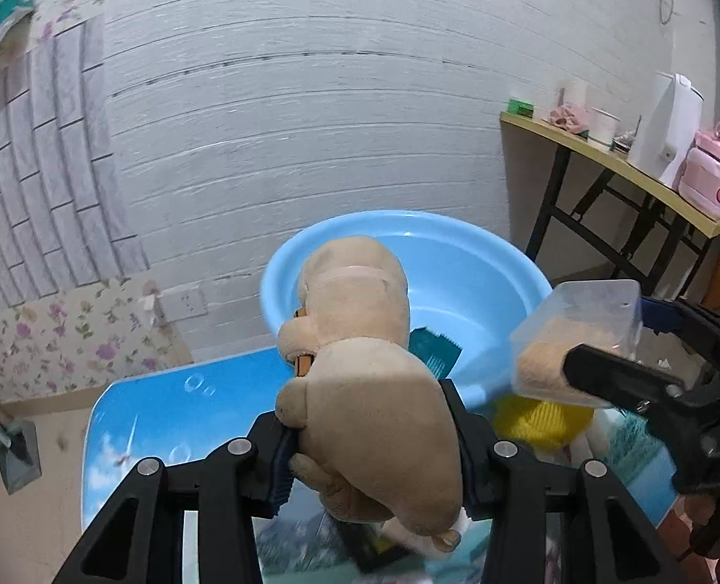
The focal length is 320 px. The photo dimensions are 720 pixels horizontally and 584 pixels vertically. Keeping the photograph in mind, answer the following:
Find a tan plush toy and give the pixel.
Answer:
(363, 366)

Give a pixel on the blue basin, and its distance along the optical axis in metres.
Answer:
(472, 278), 0.342 metres

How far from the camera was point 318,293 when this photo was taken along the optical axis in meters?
0.113

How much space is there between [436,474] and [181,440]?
25.8cm

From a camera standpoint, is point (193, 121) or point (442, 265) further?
point (193, 121)

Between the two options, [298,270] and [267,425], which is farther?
[298,270]

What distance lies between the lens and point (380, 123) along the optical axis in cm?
61.7

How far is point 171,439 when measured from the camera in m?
0.231

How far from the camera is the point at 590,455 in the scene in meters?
0.184

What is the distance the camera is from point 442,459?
0.232ft

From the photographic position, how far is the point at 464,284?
1.151 ft

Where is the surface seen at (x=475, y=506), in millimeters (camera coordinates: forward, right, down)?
(61, 28, 52)

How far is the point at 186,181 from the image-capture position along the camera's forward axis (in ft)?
1.800

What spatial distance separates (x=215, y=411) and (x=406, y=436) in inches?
9.82

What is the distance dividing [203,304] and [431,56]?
0.792 m

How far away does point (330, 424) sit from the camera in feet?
0.252

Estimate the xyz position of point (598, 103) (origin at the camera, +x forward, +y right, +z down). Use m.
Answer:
(0.716, 0.803, -0.659)

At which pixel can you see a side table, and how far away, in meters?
(623,164), 0.404 meters

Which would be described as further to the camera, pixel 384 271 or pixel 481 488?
pixel 384 271

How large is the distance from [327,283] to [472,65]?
0.749 m
